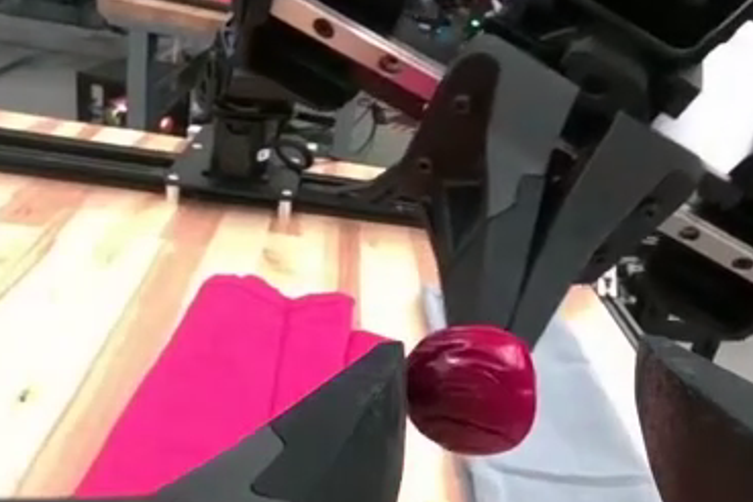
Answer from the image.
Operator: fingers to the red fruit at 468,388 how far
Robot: About 0.9 cm from the red fruit at 468,388.
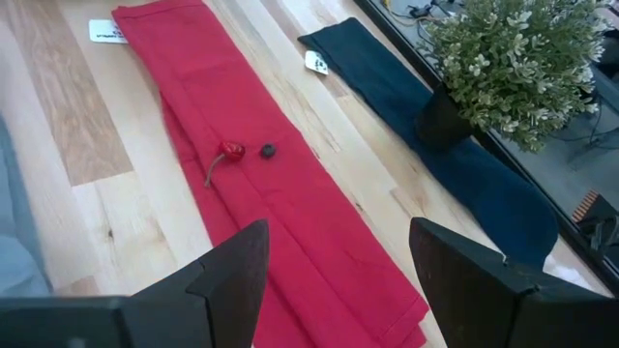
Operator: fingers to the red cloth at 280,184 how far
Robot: About 20.8 cm from the red cloth at 280,184.
